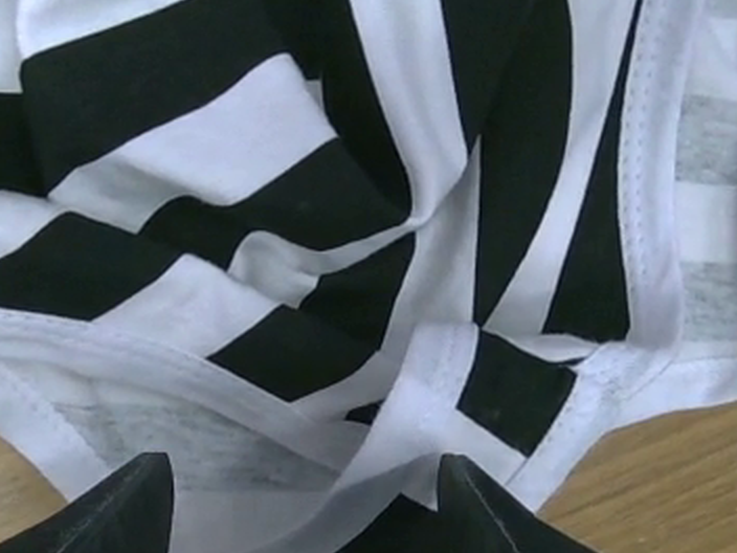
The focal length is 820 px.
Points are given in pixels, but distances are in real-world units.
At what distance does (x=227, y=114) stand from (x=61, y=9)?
3.2cm

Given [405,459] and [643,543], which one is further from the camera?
[643,543]

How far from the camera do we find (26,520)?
6.67 inches

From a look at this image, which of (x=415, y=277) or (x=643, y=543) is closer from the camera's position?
(x=415, y=277)

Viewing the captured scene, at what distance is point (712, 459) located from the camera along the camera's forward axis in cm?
21.2

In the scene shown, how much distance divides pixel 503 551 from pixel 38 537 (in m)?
0.06

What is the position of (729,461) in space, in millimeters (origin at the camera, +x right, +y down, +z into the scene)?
(95, 49, 213)

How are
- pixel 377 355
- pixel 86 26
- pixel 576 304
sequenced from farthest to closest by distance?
pixel 576 304
pixel 377 355
pixel 86 26

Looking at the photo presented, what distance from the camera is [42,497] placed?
0.557ft

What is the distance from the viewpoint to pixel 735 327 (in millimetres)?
202

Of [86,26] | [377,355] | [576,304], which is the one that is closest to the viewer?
[86,26]

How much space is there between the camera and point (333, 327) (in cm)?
16.7

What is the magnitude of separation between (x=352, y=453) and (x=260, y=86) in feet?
0.26

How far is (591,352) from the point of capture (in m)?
0.16

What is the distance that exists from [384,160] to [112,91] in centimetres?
5.0

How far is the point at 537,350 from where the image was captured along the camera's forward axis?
0.513 ft

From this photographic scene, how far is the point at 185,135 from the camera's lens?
14.5 cm

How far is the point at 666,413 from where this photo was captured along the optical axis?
20.7 centimetres

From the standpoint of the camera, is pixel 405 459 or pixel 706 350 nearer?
pixel 405 459

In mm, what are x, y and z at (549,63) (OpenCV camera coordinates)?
(36, -42, 172)

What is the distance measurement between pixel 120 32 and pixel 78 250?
0.125 feet

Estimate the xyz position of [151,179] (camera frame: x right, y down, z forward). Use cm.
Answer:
(-3.8, -1.7, 14.6)

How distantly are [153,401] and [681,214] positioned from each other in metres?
0.13
